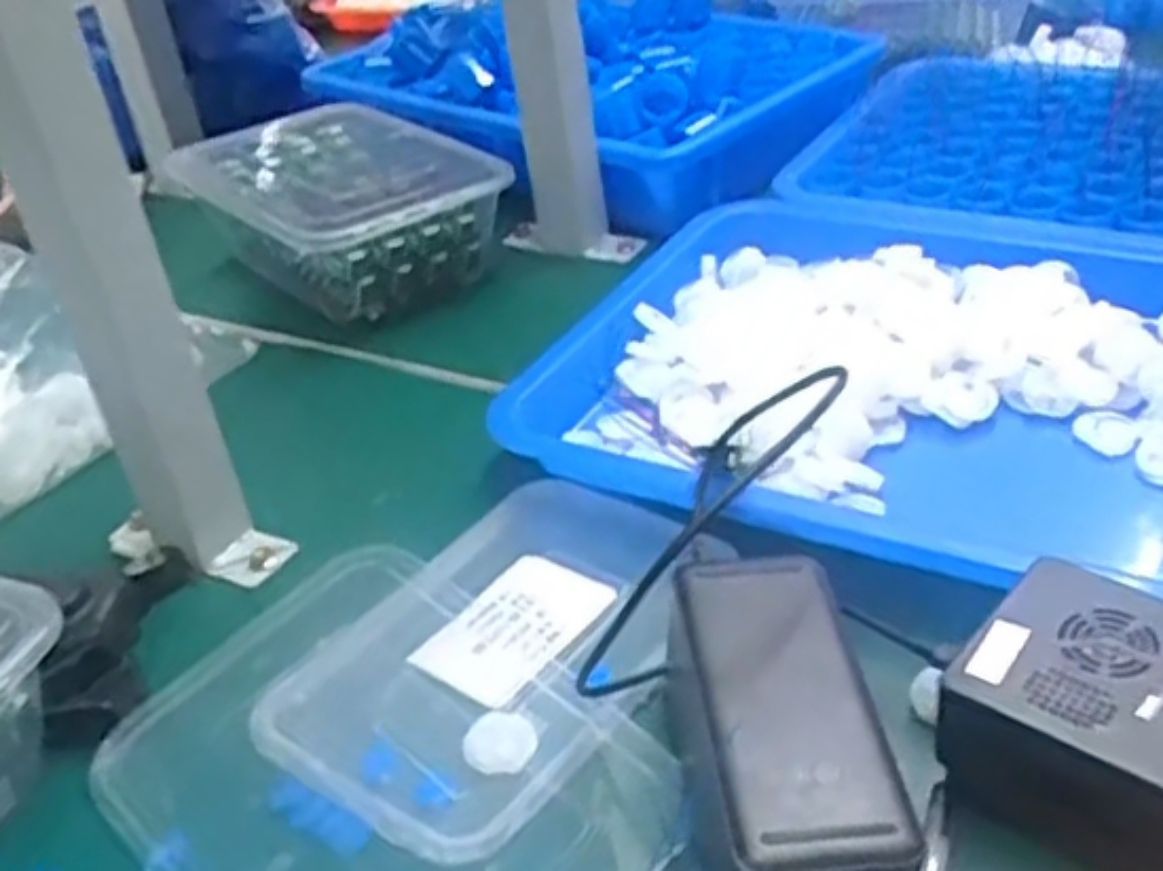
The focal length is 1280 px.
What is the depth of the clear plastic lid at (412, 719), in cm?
48.8
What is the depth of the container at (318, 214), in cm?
78.4
